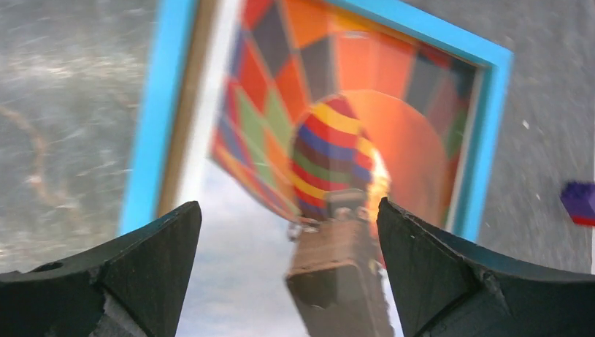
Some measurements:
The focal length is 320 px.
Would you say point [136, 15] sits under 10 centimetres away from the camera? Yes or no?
No.
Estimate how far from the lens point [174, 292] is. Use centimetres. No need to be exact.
It's roughly 11 centimetres from the lens.
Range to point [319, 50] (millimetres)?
The camera is 277 millimetres from point [319, 50].
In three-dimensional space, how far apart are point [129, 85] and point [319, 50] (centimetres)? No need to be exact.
Looks like 16 centimetres.
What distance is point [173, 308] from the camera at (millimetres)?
It's 113 millimetres away.
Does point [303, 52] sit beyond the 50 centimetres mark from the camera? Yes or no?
No.
